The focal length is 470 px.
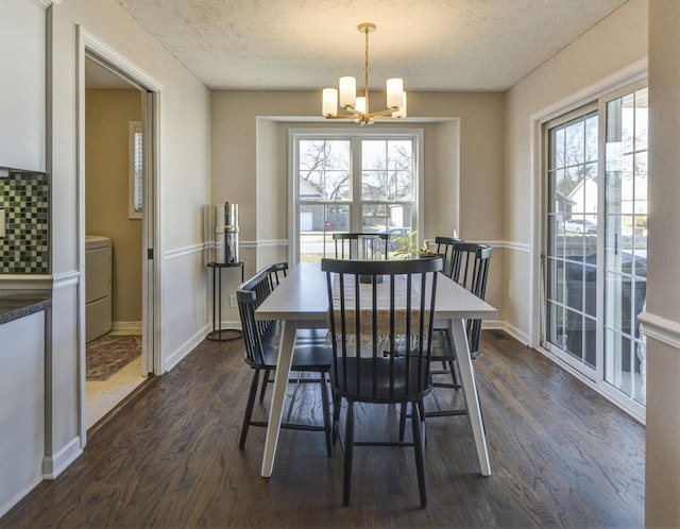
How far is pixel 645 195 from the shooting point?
2635 mm

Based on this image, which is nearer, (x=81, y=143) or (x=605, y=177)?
(x=81, y=143)

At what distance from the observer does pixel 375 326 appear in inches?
71.1

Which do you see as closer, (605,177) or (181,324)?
(605,177)

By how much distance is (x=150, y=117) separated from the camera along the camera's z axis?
338cm

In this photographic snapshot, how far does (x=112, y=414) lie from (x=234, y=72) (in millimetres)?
2967

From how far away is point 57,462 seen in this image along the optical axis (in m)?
2.08

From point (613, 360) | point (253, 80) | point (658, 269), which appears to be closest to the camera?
point (658, 269)

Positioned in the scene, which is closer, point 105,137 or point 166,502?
point 166,502

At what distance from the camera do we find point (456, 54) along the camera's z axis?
3689mm

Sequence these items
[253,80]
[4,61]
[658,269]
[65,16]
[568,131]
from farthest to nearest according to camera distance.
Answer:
1. [253,80]
2. [568,131]
3. [65,16]
4. [4,61]
5. [658,269]

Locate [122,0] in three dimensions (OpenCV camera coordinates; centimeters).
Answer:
(-129, -156, 276)

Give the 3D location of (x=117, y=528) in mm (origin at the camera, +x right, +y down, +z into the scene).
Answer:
(-814, 966, 1702)

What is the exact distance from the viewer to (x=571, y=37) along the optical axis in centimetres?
330

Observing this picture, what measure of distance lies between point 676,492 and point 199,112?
4.29m

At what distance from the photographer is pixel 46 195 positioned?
6.84ft

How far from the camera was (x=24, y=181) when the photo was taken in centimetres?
205

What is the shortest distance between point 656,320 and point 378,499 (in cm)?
121

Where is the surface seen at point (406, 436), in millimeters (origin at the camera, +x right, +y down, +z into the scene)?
(349, 901, 2445)

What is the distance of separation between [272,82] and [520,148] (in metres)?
2.41

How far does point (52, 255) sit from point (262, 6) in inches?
75.0

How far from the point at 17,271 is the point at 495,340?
149 inches

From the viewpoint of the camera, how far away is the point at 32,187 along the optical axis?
81.2 inches
